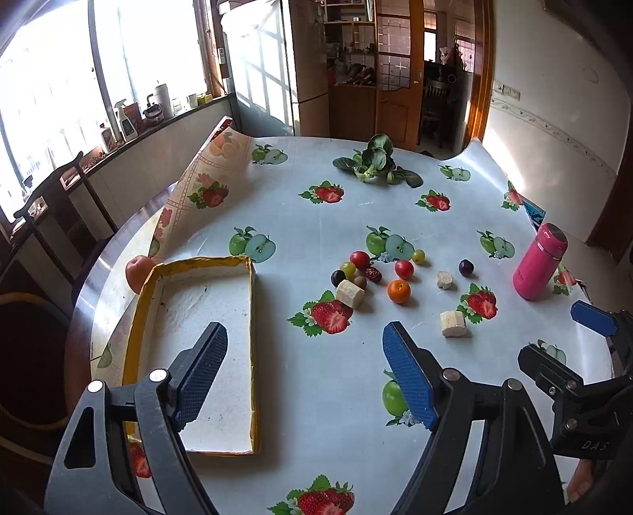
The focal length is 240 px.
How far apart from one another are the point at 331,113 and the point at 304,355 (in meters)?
2.116

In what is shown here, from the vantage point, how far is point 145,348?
0.991 feet

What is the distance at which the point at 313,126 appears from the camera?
163.8cm

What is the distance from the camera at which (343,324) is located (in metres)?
0.333

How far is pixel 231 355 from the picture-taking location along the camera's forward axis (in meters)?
0.307

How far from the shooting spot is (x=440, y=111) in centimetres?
229.0

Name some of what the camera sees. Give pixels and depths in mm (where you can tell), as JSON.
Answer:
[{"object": "chair", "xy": [59, 214]}, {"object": "apple", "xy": [137, 271], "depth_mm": 360}, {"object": "pink flask", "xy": [539, 262]}, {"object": "dark plum", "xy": [466, 267], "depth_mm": 349}, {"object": "shallow yellow-rimmed tray", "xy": [135, 341], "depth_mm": 285}]

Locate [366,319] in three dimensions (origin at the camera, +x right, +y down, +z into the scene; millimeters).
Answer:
(89, 85, 336)

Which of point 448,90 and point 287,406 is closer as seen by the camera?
point 287,406

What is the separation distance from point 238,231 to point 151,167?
114.9cm

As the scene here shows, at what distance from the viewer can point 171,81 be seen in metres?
1.087

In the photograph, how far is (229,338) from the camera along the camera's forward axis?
32.5cm

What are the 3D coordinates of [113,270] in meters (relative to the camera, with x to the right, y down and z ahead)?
(-0.492, 0.028, 0.489)

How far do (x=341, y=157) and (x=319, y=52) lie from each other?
151.5 cm

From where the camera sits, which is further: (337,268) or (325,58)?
(325,58)

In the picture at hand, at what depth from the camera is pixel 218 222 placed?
476 mm

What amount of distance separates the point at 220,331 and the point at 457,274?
401 millimetres

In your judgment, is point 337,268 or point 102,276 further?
point 102,276
